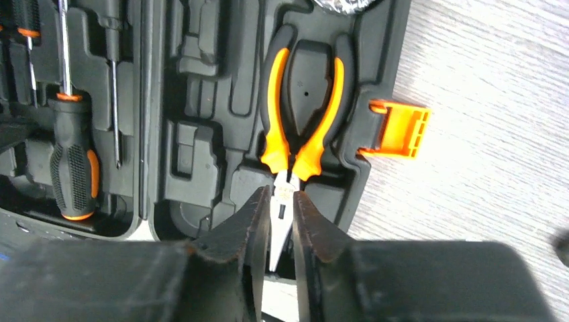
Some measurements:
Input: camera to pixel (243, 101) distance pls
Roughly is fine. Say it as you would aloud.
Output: Eight inches
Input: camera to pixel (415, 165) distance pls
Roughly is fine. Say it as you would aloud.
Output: Eight inches
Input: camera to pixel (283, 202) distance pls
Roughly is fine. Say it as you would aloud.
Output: Eight inches
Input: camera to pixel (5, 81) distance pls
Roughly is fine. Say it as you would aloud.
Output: Eight inches
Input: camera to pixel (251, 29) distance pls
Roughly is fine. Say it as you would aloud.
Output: Seven inches
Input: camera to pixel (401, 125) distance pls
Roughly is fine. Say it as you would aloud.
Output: Eight inches
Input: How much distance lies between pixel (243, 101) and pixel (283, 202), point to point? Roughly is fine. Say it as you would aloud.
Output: Three inches
